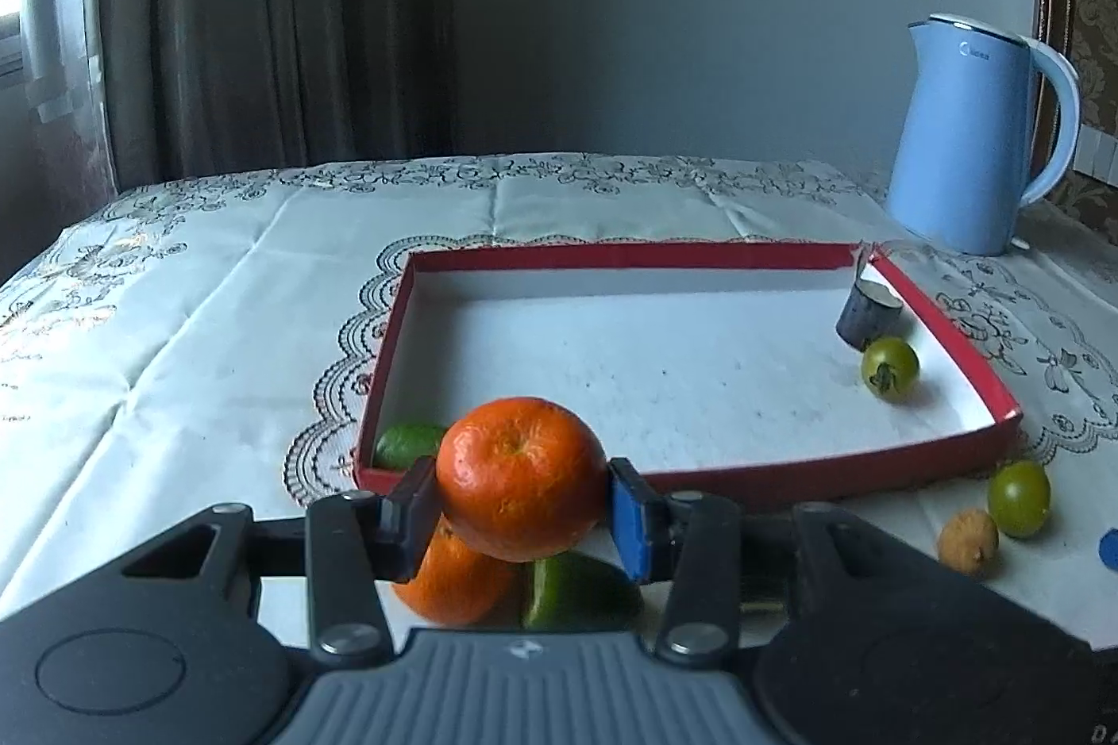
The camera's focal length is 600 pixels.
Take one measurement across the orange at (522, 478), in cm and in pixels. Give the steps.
Physical size ≈ 4.0 cm
Edge pixels: (504, 399), (542, 558)
Apparent size = √((542 − 504)² + (558 − 399)²) = 163 px
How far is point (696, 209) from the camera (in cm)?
50.6
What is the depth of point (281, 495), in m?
0.230
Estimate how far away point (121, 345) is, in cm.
32.3
